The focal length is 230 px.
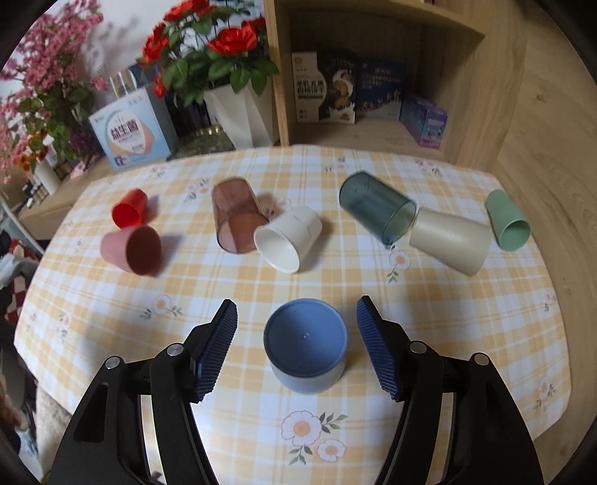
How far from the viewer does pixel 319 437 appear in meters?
0.166

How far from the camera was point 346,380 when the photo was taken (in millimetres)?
201

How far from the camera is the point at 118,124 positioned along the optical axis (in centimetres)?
46.3

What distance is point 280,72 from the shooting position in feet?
1.065

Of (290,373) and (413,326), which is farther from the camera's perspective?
(413,326)

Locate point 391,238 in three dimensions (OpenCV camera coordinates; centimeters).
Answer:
(13.0, -1.2, 28.9)

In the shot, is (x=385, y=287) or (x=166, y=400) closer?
(x=166, y=400)

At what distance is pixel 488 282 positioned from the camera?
0.809 feet

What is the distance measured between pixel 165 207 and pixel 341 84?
53.3cm

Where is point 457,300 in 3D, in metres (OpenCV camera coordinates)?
(0.210, 0.067, 0.238)

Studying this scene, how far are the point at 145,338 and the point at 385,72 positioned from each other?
83.2 cm

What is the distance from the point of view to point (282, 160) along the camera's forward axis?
17.39 inches

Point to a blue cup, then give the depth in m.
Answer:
[306,350], 0.129 m

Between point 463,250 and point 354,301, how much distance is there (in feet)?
0.507

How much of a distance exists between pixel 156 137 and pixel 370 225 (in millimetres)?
621

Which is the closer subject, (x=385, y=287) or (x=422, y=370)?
(x=422, y=370)

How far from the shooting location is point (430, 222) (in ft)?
0.825

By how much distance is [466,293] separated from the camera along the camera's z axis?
0.242 meters
